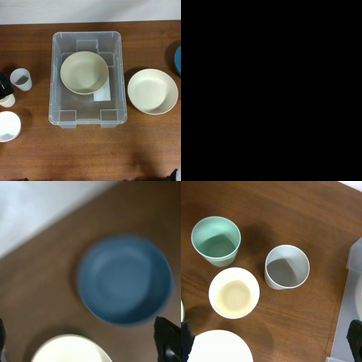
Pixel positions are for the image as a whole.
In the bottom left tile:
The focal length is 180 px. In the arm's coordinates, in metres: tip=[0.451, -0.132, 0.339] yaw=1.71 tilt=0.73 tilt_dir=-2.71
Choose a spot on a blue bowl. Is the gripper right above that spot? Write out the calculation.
Blue bowl: at (125, 280)
Where the gripper would land: (111, 315)
Error right in the picture ≈ 0.036 m
Error up in the picture ≈ 0.081 m
Picture right, in the arm's axes = (cos(yaw), sin(yaw)) = (cos(1.71), sin(1.71)) = (-0.139, 0.990)
Picture up, in the arm's axes = (-sin(yaw), cos(yaw)) = (-0.990, -0.139)
Move = error right * picture right + error up * picture up = 0.036 * (-0.139, 0.990) + 0.081 * (-0.990, -0.139) = (-0.085, 0.024) m
New position = tip + move = (0.451, -0.132) + (-0.085, 0.024) = (0.366, -0.108) m
Length of the move = sqrt((-0.085)^2 + 0.024^2) = 0.088 m
Lined up (within 0.02 m)? 0.088 >= 0.02, so no
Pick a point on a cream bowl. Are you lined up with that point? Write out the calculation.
Cream bowl: at (72, 350)
Where the gripper would land: (111, 315)
Error right in the picture ≈ -0.096 m
Error up in the picture ≈ -0.080 m
Picture right, in the arm's axes = (cos(yaw), sin(yaw)) = (cos(1.71), sin(1.71)) = (-0.139, 0.990)
Picture up, in the arm's axes = (-sin(yaw), cos(yaw)) = (-0.990, -0.139)
Move = error right * picture right + error up * picture up = -0.096 * (-0.139, 0.990) + (-0.080) * (-0.990, -0.139) = (0.093, -0.084) m
New position = tip + move = (0.451, -0.132) + (0.093, -0.084) = (0.544, -0.216) m
Length of the move = sqrt(0.093^2 + (-0.084)^2) = 0.125 m
Lined up (within 0.02 m)? 0.125 >= 0.02, so no
